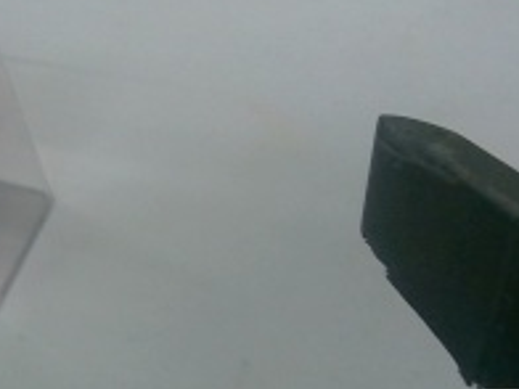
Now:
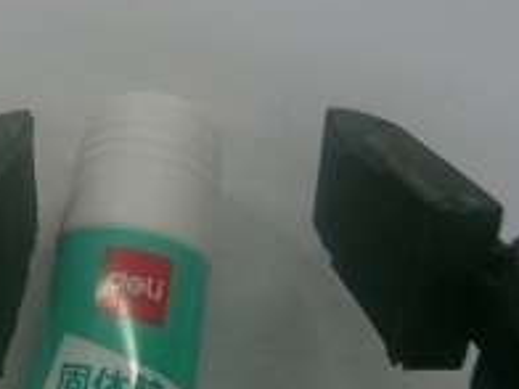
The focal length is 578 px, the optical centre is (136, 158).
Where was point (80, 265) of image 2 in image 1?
out of view
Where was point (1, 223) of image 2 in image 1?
on the gripper
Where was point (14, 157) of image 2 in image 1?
on the gripper
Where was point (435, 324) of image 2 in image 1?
on the gripper
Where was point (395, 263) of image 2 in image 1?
on the gripper
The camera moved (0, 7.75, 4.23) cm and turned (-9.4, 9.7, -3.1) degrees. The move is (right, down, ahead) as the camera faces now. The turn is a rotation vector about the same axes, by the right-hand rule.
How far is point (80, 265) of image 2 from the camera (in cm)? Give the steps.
In image 1: out of view, so can't triangulate
Depth by eye ≈ 8.4 cm
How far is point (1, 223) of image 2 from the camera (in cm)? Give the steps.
In image 1: it moves with the camera, so can't triangulate
Depth by eye ≈ 7.5 cm
